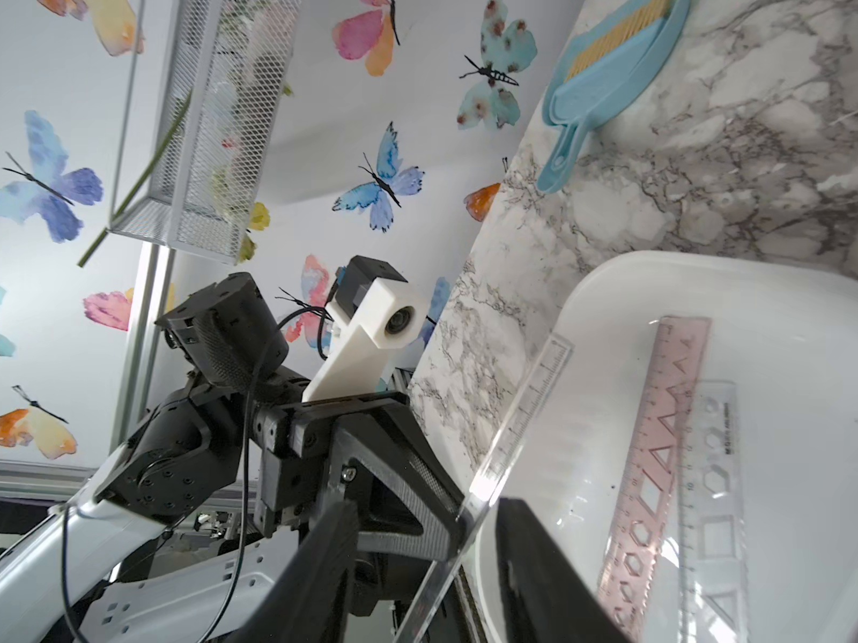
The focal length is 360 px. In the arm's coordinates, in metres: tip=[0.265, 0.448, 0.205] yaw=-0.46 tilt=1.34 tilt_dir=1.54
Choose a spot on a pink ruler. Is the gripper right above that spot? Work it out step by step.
Pink ruler: pixel (648, 480)
Spot straight below the gripper: (775, 561)
Error right in the picture ~ -0.046 m
Error up in the picture ~ 0.044 m
Picture right, in the arm's axes = (cos(yaw), sin(yaw)) = (cos(-0.46), sin(-0.46)) = (0.896, -0.444)
Picture up, in the arm's axes = (-sin(yaw), cos(yaw)) = (0.444, 0.896)
Move = error right * picture right + error up * picture up = -0.046 * (0.896, -0.444) + 0.044 * (0.444, 0.896) = (-0.022, 0.060) m
Target = tip + move = (0.265, 0.448) + (-0.022, 0.060) = (0.243, 0.508) m
Length of the move = sqrt((-0.022)**2 + 0.060**2) = 0.064 m
Lined up (within 0.02 m)? 0.064 >= 0.02, so no
